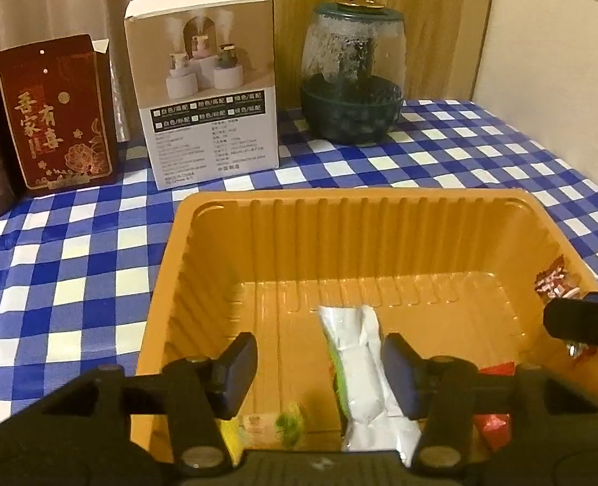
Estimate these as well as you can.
Query: Let me check the distance from the yellow-green packet at column 279, row 423 to the white snack packet at column 360, row 367.
[A] 9.8 cm [B] 17.3 cm [C] 5.6 cm [D] 30.5 cm
Result: [C] 5.6 cm
Query: Let me check the distance from the white carton at column 208, row 85 to the red packet at column 495, row 426.
[A] 67.1 cm [B] 35.0 cm
Result: [B] 35.0 cm
Query: Let me check the distance from the red gift box at column 57, row 117 to the orange ribbed tray at column 333, row 226.
[A] 19.4 cm [B] 29.4 cm
Result: [B] 29.4 cm
Query: Let me check the distance from the green lid at column 342, row 12 to the point at column 293, row 19.
[A] 10.2 cm [B] 6.3 cm
Result: [A] 10.2 cm
Query: Let me check the distance from the point at column 248, row 328 to the point at column 31, row 219.
[A] 111.6 cm [B] 54.7 cm [C] 26.9 cm
Result: [C] 26.9 cm
Query: Let me check the distance from the point at column 488, row 315 to the point at column 558, row 196.
[A] 80.7 cm [B] 147.8 cm [C] 44.0 cm [D] 24.0 cm
Result: [D] 24.0 cm
Query: How far does the camera sit from the white snack packet at column 360, row 367?
[A] 21.9 cm [B] 11.0 cm
Result: [A] 21.9 cm
Query: If I'm looking through this camera, how far away is the yellow-green packet at column 279, row 423?
[A] 20.2 cm [B] 10.7 cm [C] 72.1 cm [D] 38.2 cm
Result: [A] 20.2 cm
